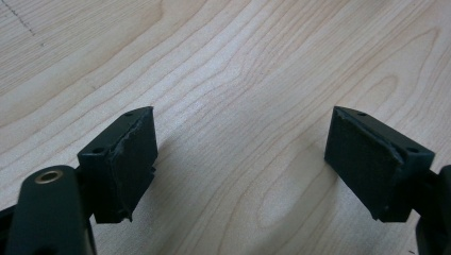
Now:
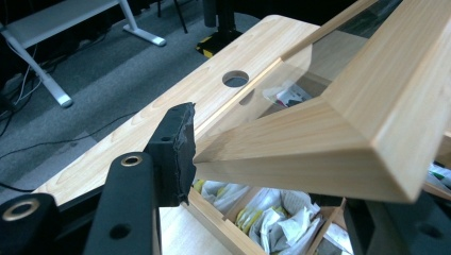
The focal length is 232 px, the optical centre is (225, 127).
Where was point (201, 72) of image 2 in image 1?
out of view
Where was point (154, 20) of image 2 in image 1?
out of view
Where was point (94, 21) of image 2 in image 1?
out of view
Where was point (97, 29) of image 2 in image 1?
out of view
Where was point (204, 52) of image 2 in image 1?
out of view
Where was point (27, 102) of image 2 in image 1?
out of view
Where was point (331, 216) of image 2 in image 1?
out of view
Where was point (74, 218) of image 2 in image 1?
on the gripper
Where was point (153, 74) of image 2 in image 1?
out of view
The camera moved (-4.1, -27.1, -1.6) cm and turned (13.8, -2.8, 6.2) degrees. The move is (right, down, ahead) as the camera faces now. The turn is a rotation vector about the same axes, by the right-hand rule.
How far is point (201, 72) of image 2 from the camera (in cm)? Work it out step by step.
In image 1: out of view, so can't triangulate
Depth by eye ≈ 45.5 cm
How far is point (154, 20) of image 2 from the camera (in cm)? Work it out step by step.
In image 1: out of view, so can't triangulate
Depth by eye ≈ 201.7 cm
